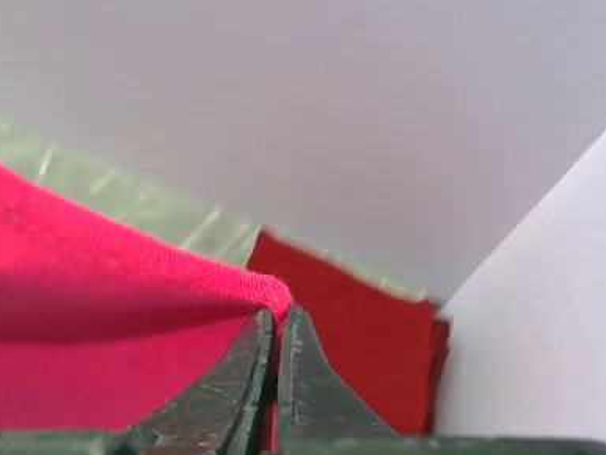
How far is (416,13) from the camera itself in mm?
633

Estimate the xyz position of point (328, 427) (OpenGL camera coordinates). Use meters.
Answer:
(0.003, -0.025, -0.078)

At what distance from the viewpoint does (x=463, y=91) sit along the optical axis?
68.0 cm

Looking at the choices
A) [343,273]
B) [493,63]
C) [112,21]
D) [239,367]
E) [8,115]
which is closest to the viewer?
[239,367]

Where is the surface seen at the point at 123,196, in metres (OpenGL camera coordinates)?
(-0.243, 0.041, -0.837)

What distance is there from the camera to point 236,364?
10.4 centimetres

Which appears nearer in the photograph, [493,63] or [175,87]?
[493,63]

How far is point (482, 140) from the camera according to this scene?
71.8 cm

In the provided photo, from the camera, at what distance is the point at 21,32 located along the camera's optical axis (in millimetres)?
749

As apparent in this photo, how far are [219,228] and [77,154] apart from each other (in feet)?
0.725

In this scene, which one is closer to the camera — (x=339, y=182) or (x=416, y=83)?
(x=416, y=83)

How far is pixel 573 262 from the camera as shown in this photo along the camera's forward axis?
2.070 feet

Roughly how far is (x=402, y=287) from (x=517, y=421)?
31.3 cm

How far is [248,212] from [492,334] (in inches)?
14.47

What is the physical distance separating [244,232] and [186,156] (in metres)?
0.133

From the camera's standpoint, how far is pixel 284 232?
0.892 meters

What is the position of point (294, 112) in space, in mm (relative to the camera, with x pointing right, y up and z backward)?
(-10, 138, -746)

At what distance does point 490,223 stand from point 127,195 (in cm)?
48.4

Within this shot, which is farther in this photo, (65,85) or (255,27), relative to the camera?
(65,85)

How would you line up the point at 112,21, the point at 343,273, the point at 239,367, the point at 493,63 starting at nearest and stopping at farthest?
the point at 239,367
the point at 493,63
the point at 112,21
the point at 343,273

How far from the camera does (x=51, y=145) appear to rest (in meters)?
0.851

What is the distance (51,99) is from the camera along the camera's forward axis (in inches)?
31.98

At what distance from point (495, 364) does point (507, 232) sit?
0.185m
